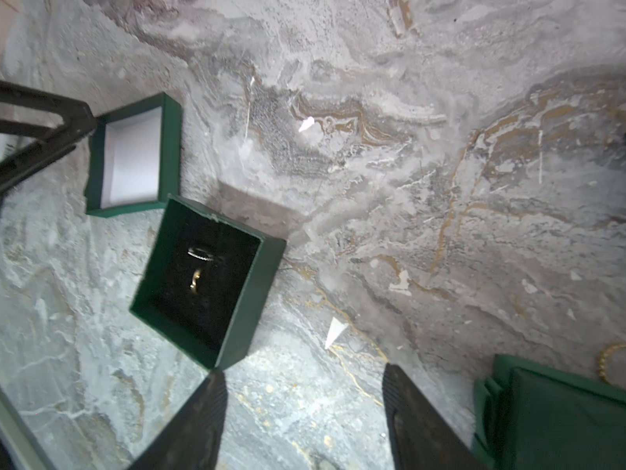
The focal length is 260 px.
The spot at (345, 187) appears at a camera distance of 17 centimeters.
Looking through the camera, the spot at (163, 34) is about 25 centimeters away.
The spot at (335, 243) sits 17 centimeters from the camera.
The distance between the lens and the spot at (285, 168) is 19 centimeters.
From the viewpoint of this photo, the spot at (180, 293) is 19 centimeters away.
